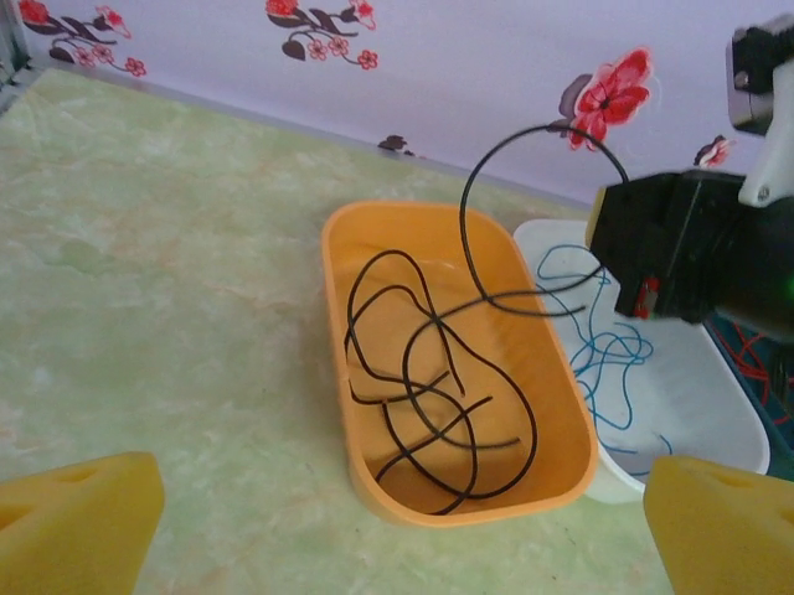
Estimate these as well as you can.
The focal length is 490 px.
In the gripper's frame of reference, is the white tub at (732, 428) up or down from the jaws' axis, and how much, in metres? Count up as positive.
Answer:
-0.205
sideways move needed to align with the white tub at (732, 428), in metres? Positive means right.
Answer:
+0.261
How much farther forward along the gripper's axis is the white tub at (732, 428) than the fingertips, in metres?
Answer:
0.220
